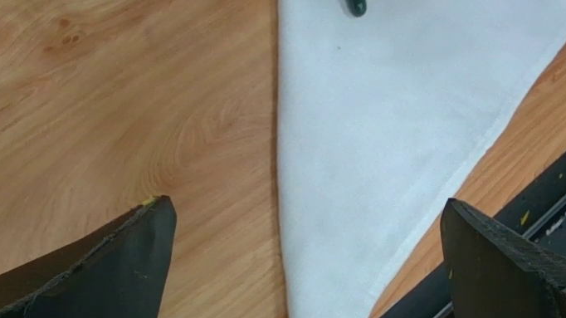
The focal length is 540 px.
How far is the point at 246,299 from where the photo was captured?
1.173 feet

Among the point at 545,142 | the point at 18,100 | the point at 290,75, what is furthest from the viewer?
the point at 545,142

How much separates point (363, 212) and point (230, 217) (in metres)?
0.09

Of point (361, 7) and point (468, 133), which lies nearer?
point (361, 7)

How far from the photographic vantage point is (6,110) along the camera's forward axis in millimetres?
324

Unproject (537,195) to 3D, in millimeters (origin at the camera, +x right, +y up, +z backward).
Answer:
(209, -30, -431)

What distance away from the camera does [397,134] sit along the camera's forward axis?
0.39m

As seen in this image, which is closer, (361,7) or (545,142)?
(361,7)

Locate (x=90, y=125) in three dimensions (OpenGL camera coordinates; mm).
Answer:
(-118, 21, -336)

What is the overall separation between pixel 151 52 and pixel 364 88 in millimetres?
147

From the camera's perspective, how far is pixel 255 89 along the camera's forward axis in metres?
0.36

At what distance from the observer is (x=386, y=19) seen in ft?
1.27

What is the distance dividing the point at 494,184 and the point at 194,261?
0.23 meters

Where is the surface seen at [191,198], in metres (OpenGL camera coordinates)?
(-0.058, -0.025, -0.351)

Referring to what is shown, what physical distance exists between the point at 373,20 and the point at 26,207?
0.26m

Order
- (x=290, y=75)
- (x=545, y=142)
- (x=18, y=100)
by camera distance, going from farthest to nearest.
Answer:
(x=545, y=142) > (x=290, y=75) > (x=18, y=100)

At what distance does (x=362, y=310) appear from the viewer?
1.210 ft

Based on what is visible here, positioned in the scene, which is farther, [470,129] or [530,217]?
[530,217]

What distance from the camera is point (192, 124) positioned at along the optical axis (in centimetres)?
35.2

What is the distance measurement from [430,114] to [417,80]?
28mm

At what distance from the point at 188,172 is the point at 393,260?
15.4 centimetres

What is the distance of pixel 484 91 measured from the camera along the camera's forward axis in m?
0.41

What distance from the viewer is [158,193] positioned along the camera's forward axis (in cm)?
34.6
